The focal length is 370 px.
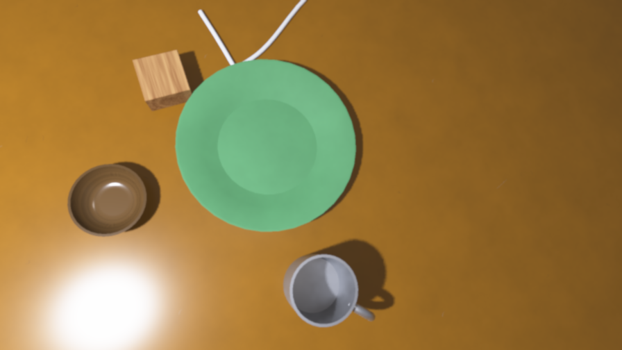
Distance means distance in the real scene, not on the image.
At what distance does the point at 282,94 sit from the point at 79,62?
0.869 feet

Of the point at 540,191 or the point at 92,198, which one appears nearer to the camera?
the point at 92,198

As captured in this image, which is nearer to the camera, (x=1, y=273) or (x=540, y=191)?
(x=1, y=273)

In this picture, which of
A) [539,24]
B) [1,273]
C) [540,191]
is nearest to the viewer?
[1,273]

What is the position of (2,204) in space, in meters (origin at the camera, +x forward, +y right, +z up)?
(0.431, -0.360, -0.034)

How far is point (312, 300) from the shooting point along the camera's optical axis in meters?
0.460

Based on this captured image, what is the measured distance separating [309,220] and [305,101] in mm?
165

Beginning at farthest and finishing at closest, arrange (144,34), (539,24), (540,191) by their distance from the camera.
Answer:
(539,24) → (540,191) → (144,34)

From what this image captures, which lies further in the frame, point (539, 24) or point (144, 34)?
point (539, 24)

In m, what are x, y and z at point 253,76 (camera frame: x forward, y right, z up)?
(0.496, -0.078, 0.133)

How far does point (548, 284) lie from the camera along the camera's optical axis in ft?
1.704

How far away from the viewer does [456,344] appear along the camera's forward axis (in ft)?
1.579

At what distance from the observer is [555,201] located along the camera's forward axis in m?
0.549

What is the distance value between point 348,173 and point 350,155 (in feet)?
0.086

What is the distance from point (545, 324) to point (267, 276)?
1.272 feet

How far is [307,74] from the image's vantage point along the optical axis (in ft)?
1.647

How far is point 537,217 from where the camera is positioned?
539 mm

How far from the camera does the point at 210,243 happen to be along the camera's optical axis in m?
0.459

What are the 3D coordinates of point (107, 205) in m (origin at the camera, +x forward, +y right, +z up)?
(0.445, -0.245, -0.036)

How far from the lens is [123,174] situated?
0.446m

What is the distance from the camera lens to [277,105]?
50.6 centimetres

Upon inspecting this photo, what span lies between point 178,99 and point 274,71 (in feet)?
0.432

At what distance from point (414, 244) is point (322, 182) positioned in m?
0.152
